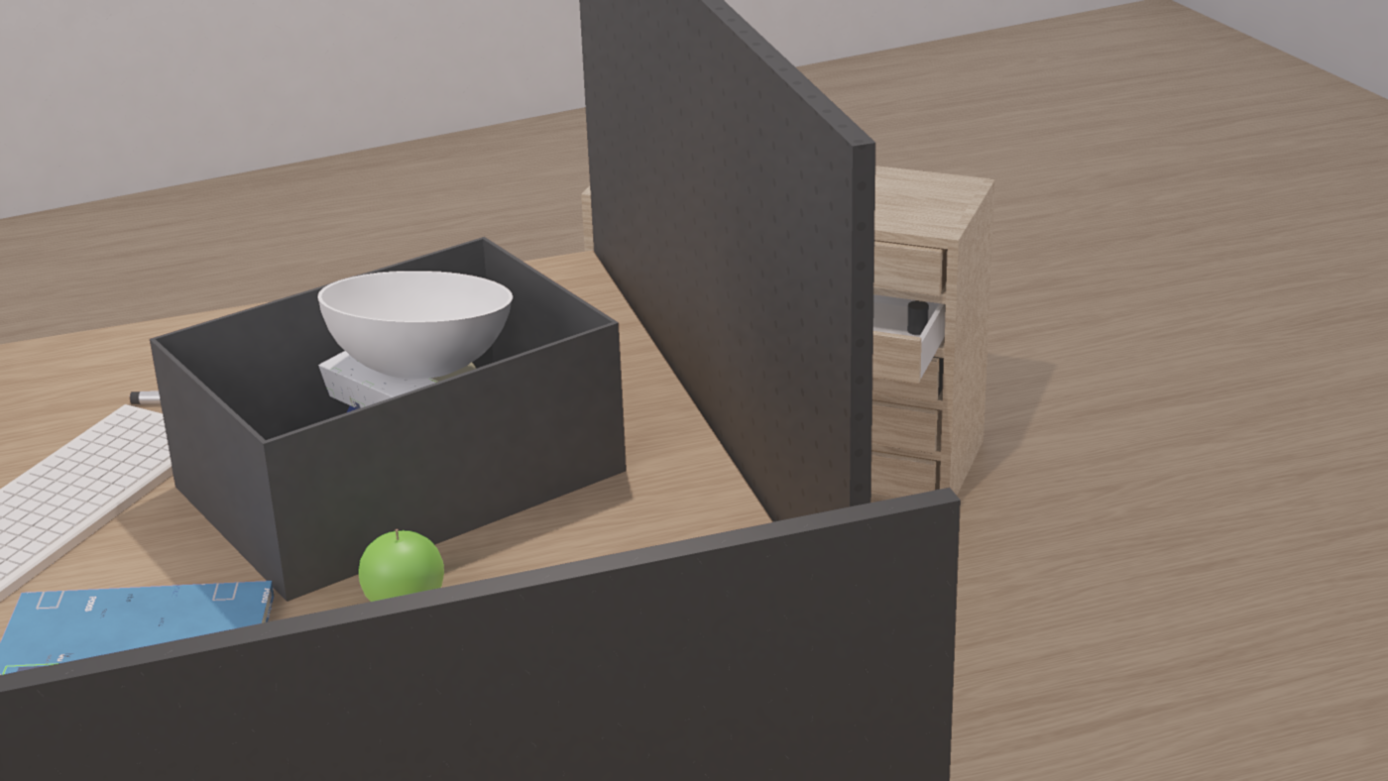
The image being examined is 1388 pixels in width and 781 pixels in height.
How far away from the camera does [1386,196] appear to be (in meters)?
4.730

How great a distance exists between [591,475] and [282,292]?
2506 mm

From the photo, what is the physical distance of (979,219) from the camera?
349.7 cm

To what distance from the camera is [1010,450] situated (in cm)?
379.2

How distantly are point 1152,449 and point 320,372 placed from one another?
2.028 meters

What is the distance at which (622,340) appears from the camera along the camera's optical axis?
237.5 centimetres

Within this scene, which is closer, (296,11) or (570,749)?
(570,749)

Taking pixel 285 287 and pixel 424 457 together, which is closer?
pixel 424 457

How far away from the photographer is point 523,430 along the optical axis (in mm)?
2021

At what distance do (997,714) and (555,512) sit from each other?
1269mm

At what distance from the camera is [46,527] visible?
2.027m

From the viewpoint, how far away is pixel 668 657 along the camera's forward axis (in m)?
1.554

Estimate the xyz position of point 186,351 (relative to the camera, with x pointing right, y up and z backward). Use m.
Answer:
(-0.503, 0.039, -2.063)

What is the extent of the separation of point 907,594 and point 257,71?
368.8 centimetres

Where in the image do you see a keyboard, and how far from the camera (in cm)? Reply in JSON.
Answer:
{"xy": [78, 492], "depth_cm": 208.5}

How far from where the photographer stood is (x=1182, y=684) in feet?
10.392

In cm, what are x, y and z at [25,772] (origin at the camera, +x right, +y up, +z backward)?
(-45.9, -26.2, -142.9)

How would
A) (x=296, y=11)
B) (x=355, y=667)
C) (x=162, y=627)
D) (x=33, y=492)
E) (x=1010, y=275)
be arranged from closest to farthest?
(x=355, y=667), (x=162, y=627), (x=33, y=492), (x=1010, y=275), (x=296, y=11)
